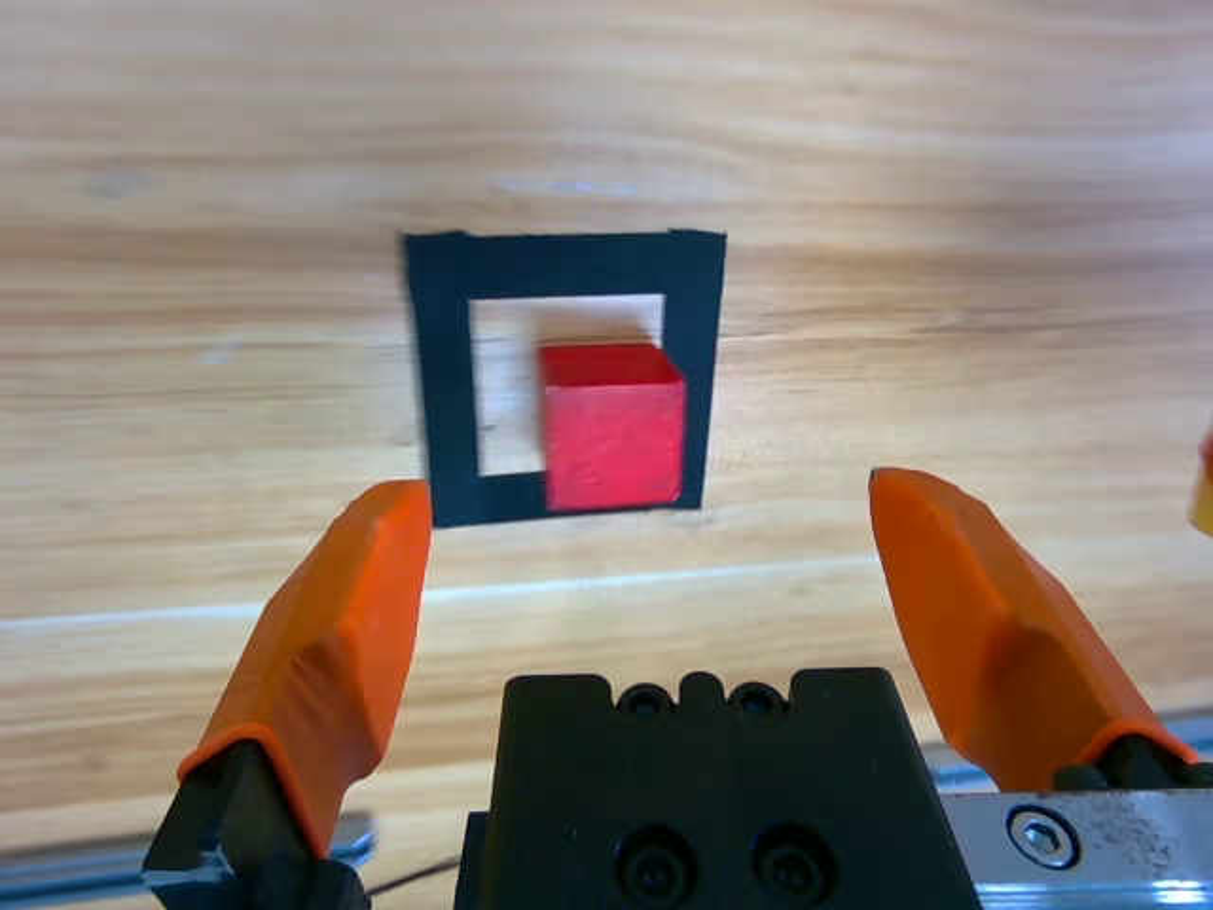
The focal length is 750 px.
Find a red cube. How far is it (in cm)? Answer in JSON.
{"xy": [613, 397], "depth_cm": 20.7}
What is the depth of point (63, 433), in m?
0.234
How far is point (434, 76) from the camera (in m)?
0.208
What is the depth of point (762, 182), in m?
0.235
